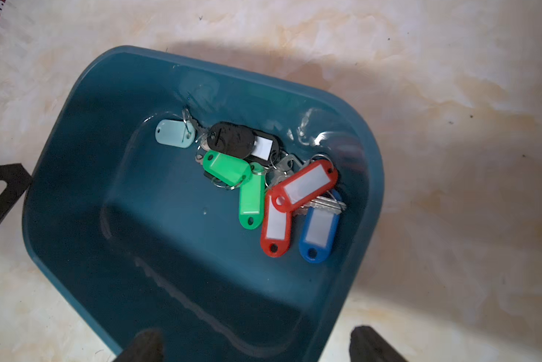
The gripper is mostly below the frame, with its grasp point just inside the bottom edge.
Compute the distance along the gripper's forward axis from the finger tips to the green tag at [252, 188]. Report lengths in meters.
0.112 meters.
